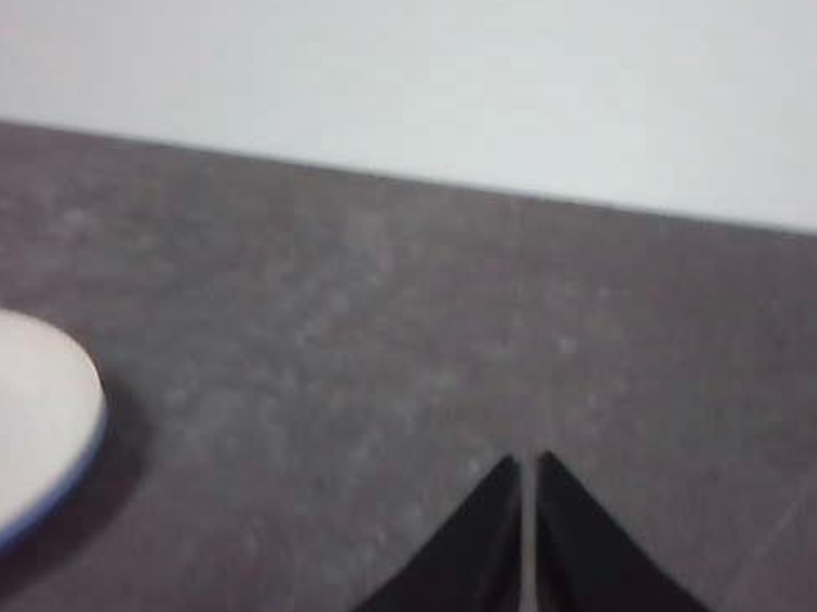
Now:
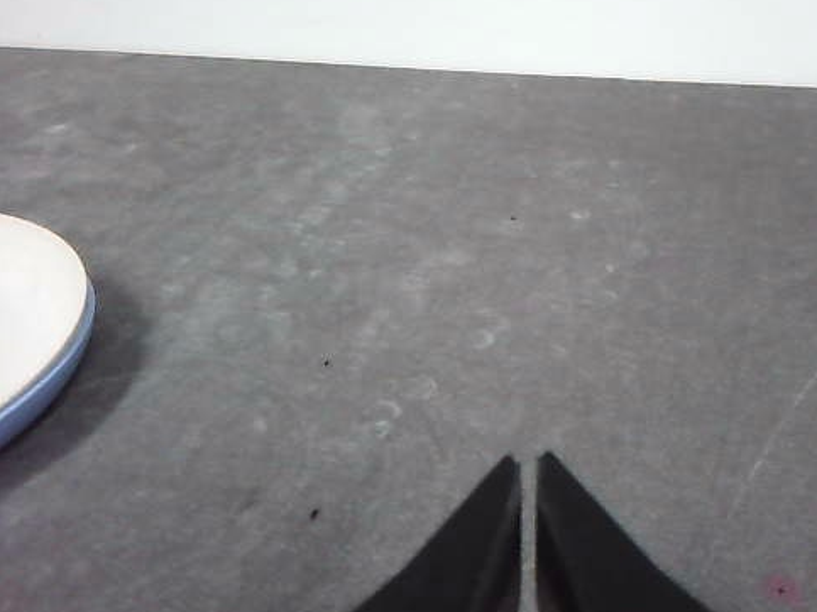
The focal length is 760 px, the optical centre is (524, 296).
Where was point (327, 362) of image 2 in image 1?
[318, 482]
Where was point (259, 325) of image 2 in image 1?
[257, 438]
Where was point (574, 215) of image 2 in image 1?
[562, 344]
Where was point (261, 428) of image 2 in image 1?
[252, 547]
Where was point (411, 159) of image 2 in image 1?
[412, 274]
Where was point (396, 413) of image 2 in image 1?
[381, 540]
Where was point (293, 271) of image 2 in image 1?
[292, 383]
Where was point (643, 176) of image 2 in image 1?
[628, 308]
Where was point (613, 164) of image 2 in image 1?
[600, 294]
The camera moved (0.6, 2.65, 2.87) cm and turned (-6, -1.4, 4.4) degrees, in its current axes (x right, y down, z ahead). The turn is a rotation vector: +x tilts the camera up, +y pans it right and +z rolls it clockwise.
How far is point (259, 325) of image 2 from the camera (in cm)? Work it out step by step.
Match in image 1: (257, 438)
Lens distortion: small
Corrected for the turn = (257, 438) rotated by (6, 1.4, -4.4) degrees = (290, 375)
Disparity in y = 375 - 325 = 50 px
Pixels from centre = 375 - 296 = 79 px
Depth = (focal length · move down - pixels from centre · move ahead) / disparity = (760 · 2.65 - 79 · 2.87) / 50 = (2014 - 226.73) / 50 = 1787.27 / 50 = 35.7 cm
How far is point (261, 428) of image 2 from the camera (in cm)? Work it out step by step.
Match in image 1: (252, 547)
Lens distortion: small
Corrected for the turn = (252, 547) rotated by (6, 1.4, -4.4) degrees = (297, 478)
Disparity in y = 478 - 428 = 50 px
Pixels from centre = 478 - 296 = 182 px
Depth = (focal length · move down - pixels from centre · move ahead) / disparity = (760 · 2.65 - 182 · 2.87) / 50 = (2014 - 522.34) / 50 = 1491.66 / 50 = 29.8 cm
